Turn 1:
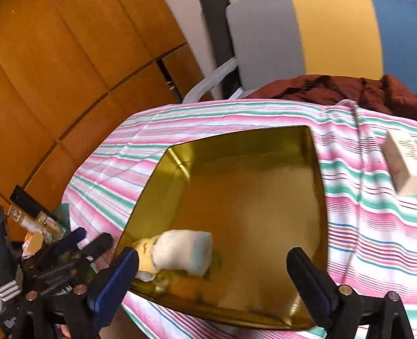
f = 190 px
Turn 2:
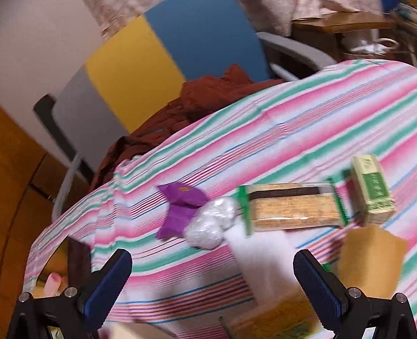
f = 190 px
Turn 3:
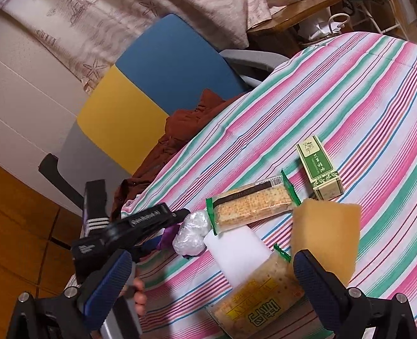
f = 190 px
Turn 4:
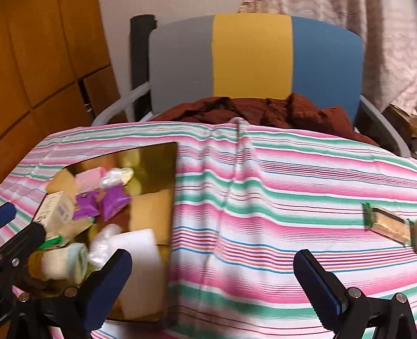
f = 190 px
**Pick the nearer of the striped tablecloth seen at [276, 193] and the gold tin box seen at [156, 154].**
For the striped tablecloth seen at [276, 193] versus the gold tin box seen at [156, 154], closer to the camera is the striped tablecloth.

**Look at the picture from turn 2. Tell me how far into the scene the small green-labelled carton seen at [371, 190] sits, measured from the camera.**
The photo places the small green-labelled carton seen at [371, 190] at a depth of 137 millimeters.

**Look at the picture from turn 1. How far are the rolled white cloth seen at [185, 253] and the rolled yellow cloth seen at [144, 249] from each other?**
Going straight from the rolled white cloth seen at [185, 253] to the rolled yellow cloth seen at [144, 249] covers 70 millimeters.

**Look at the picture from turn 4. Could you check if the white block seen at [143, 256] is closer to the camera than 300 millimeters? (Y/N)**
Y.

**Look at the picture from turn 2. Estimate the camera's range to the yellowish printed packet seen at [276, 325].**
The distance between the lens and the yellowish printed packet seen at [276, 325] is 110 millimeters.

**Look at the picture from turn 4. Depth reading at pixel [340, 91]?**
Pixel [340, 91] lies at roughly 720 millimeters from the camera.

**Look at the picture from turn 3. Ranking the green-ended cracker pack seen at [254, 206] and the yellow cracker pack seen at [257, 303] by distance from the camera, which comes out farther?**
Between the yellow cracker pack seen at [257, 303] and the green-ended cracker pack seen at [254, 206], the one that lies farther from the camera is the green-ended cracker pack.

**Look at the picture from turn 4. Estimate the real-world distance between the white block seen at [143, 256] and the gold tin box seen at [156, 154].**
Measured in 3D, the distance from the white block seen at [143, 256] to the gold tin box seen at [156, 154] is 199 millimeters.

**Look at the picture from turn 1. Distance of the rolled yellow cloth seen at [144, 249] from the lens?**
The estimated depth of the rolled yellow cloth seen at [144, 249] from the camera is 239 millimeters.

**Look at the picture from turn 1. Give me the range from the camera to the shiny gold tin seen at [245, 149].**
From the lens, the shiny gold tin seen at [245, 149] is about 347 millimeters away.

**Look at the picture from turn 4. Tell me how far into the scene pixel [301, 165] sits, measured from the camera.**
Relative to the camera, pixel [301, 165] sits at a depth of 340 millimeters.

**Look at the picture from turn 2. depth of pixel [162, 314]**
The distance between the camera and pixel [162, 314] comes out to 183 millimeters.

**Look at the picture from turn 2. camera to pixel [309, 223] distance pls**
Relative to the camera, pixel [309, 223] sits at a depth of 162 millimeters.

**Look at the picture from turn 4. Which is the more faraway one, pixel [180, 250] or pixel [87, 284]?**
Of the pair pixel [180, 250] and pixel [87, 284], the one farther out is pixel [180, 250].

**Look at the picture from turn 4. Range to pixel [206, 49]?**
Pixel [206, 49] lies at roughly 834 millimeters from the camera.

